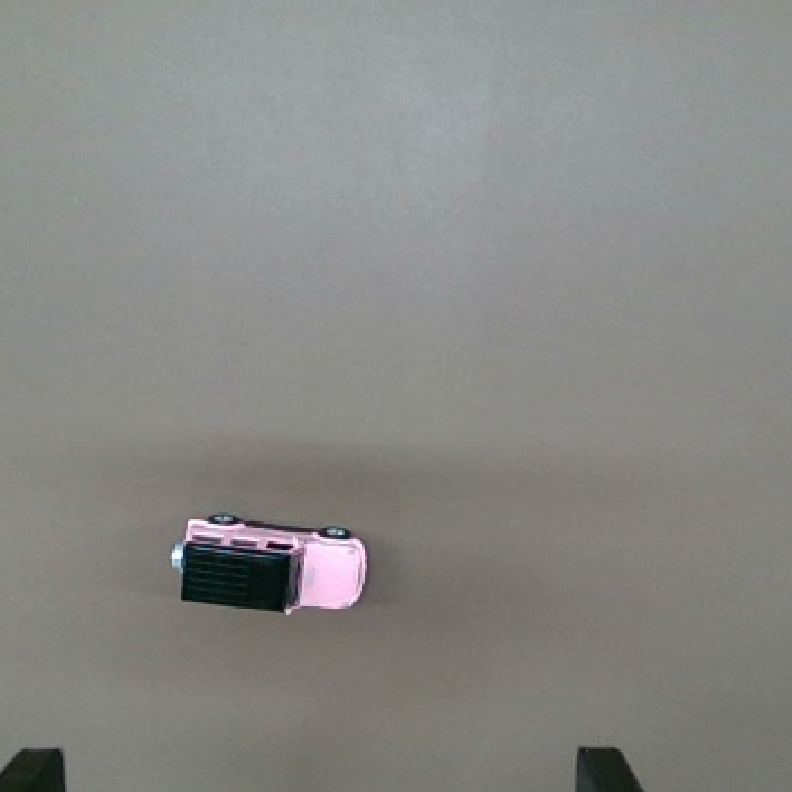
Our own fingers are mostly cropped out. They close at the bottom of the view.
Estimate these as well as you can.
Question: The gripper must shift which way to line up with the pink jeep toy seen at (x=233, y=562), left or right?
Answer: left

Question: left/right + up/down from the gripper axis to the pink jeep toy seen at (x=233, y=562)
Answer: left: 8.6 centimeters, then down: 5.5 centimeters

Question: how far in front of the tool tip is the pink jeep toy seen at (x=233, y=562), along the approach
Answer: 40.8 centimeters

